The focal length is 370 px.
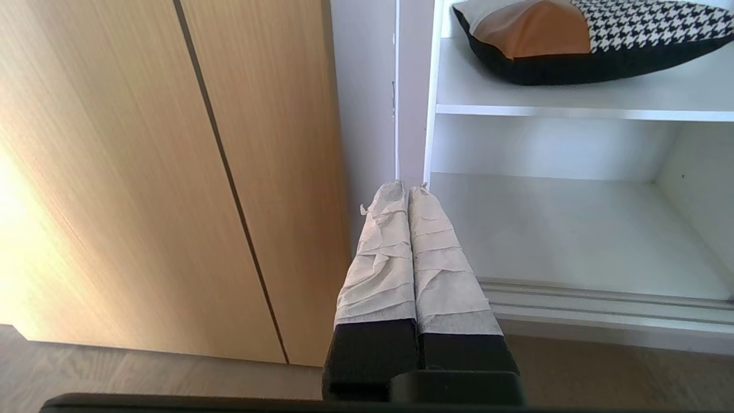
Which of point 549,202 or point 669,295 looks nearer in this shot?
point 669,295

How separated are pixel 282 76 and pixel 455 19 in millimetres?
744

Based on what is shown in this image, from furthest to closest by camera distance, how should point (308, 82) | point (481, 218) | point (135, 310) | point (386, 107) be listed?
point (481, 218) > point (135, 310) > point (386, 107) > point (308, 82)

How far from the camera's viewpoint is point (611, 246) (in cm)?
99.3

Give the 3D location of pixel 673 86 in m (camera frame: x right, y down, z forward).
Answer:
(0.596, -0.243, 0.717)

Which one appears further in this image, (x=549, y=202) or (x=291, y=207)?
(x=549, y=202)

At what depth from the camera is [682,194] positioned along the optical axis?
1.04 m

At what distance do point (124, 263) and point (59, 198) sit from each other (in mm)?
154

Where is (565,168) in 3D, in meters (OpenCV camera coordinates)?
(0.651, -0.141, 1.215)

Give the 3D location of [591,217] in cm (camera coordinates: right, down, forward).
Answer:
(65.8, 1.5, 108.6)

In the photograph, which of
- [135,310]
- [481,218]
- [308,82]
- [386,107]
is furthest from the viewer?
[481,218]

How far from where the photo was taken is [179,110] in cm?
47.8

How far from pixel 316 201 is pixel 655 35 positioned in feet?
2.18

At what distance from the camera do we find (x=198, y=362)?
2.991 feet

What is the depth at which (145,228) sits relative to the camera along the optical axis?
2.026 feet

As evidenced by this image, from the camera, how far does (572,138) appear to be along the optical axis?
114.9cm

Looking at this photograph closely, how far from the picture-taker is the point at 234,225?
1.941 ft

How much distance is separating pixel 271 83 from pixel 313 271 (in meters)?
0.32

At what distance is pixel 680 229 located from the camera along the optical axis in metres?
1.03

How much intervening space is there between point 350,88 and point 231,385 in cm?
73.0

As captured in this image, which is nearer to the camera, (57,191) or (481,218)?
(57,191)

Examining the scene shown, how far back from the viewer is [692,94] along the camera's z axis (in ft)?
2.25

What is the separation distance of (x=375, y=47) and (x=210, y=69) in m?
0.22
